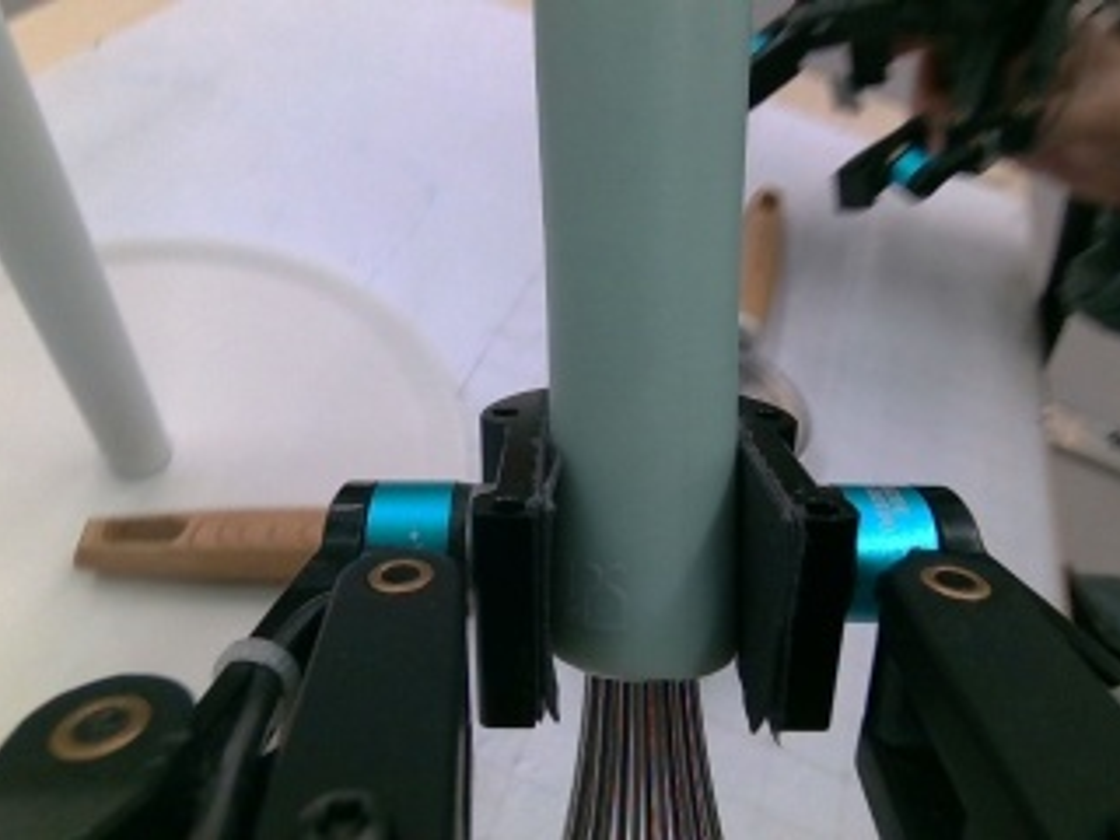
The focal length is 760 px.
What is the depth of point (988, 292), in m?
0.40
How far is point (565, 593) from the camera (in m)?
0.09
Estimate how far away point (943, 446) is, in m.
0.33
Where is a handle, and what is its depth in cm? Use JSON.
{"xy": [218, 547], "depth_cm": 21.2}
